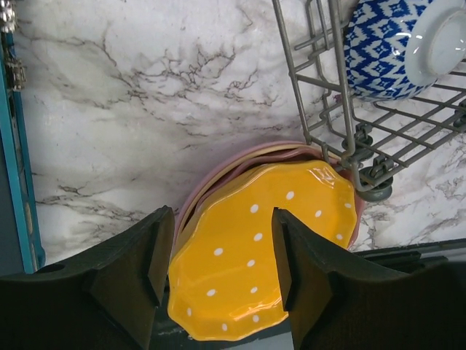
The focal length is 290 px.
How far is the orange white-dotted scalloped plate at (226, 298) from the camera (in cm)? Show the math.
Actual size: about 18.3 cm
Edges: (186, 328), (327, 164)
Size in pixels = sqrt((327 - 186)^2 + (328 - 164)^2) = 216 px
Depth = focal length * actual size / size in pixels = 290 * 18.3 / 216 = 24.6 cm
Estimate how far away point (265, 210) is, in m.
0.242
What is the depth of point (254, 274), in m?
0.273
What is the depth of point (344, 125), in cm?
30.5
